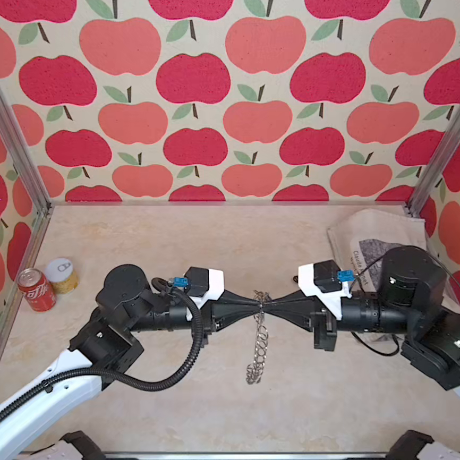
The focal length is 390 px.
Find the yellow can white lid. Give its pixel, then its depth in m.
(60, 272), 1.012 m
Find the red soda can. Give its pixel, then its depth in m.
(39, 292), 0.931 m
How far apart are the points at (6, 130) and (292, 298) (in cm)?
92.0
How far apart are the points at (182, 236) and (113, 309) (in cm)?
67.9
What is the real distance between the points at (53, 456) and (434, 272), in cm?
60.7
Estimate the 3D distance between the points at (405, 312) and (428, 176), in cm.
81.5
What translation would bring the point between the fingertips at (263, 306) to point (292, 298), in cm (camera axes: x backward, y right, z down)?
2.7, 3.7, -1.6
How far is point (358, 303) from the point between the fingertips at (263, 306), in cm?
13.2
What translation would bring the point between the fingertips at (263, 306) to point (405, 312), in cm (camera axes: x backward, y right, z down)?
7.0, 17.5, -0.4
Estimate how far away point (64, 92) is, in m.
1.01
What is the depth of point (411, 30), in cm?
88.7
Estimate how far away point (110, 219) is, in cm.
120.9
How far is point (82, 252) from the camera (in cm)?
113.4
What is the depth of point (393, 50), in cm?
92.7
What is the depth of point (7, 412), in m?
0.45
